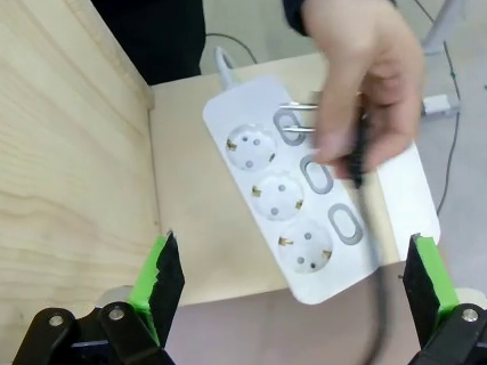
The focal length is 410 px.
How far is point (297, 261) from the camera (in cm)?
27.9
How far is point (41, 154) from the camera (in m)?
0.162
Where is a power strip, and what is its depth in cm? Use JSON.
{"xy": [309, 220], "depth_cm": 28.9}
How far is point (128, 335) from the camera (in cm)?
8.0
